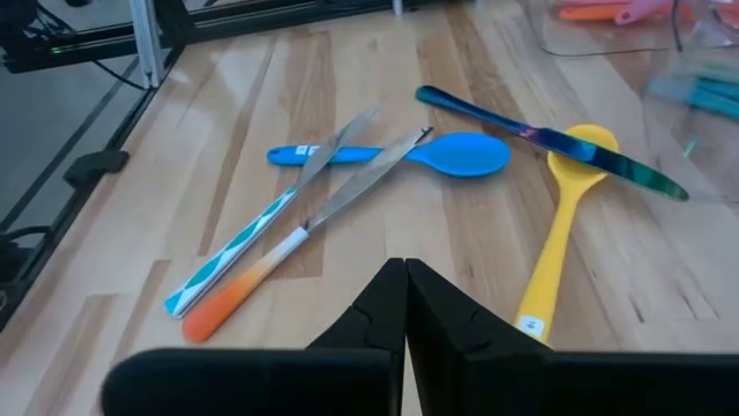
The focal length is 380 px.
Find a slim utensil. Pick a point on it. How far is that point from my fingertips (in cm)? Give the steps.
Where the fingertips would meet: at (406, 273), depth ≈ 10.9 cm
Slim utensil: at (211, 312), depth ≈ 24.2 cm
Forward = object depth - fingertip depth = 24.2 - 10.9 = 13.3 cm
Right of the fingertips ≈ -11.3 cm
Down from the fingertips ≈ 4.8 cm
Distance = sqrt(forward^2 + right^2 + down^2) = sqrt(13.3^2 + (-11.3)^2 + 4.8^2) = 18.1 cm
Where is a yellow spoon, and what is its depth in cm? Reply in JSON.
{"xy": [575, 177], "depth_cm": 25.7}
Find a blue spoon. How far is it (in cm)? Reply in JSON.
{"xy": [468, 155], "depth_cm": 28.6}
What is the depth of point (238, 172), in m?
0.335
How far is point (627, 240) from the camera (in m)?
0.233
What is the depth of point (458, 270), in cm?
23.8
